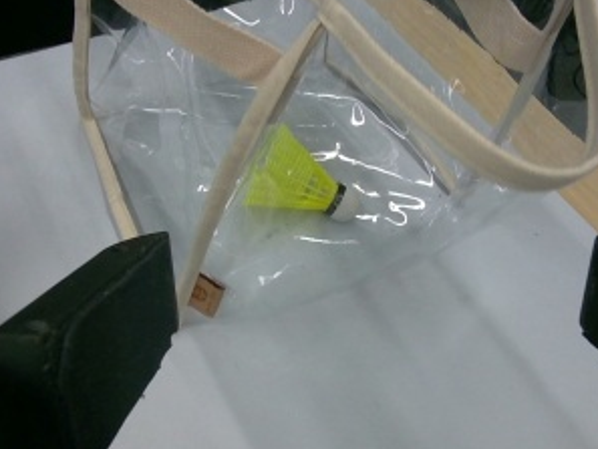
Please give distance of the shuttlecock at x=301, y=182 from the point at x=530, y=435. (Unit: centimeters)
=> 22
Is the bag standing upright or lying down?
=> The bag is lying down on the white surface.
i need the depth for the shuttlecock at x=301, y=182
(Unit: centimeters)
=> 32
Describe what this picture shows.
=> A see-through bag with beige straps and a yellow shuttlecock in it rests on a white surface, with dark gripper jaws at the edges of the view.
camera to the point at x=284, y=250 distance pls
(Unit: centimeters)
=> 32
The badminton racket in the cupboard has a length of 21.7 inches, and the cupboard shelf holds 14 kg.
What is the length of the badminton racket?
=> 21.7 inches
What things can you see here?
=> Clear bag, shuttlecock, table, gripper jaws
